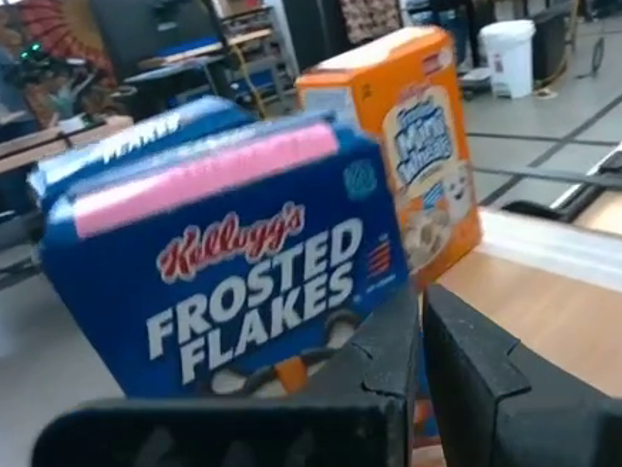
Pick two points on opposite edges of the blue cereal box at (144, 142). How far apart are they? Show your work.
Real span ≈ 6.8 cm
Opposite edges: (35, 189), (233, 104)
Apparent span = √((233 - 35)² + (189 - 104)²) = 215 px
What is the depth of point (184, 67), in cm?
276.5
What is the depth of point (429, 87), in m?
0.23
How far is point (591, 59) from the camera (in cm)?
447.6
